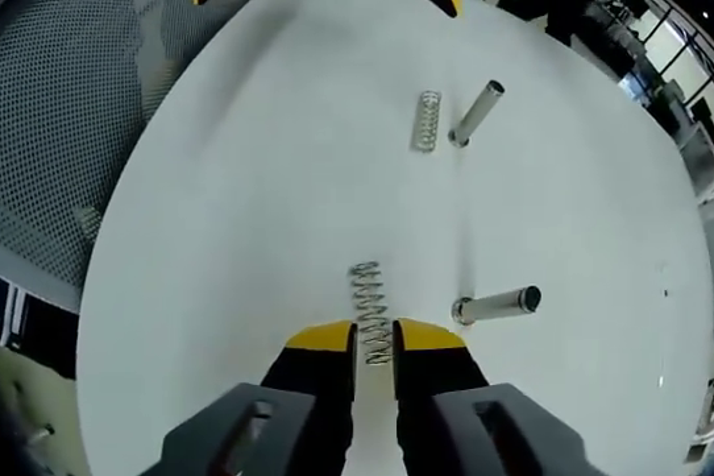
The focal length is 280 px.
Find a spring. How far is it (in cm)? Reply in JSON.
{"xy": [369, 298], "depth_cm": 13.6}
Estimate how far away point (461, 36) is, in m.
0.28
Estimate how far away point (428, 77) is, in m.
0.22
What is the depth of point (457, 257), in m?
0.16
